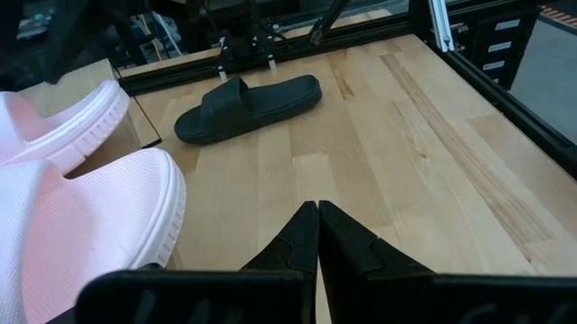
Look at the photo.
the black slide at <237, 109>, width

8.3 cm

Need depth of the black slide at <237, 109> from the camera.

42.6 cm

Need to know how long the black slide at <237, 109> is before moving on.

23.5 cm

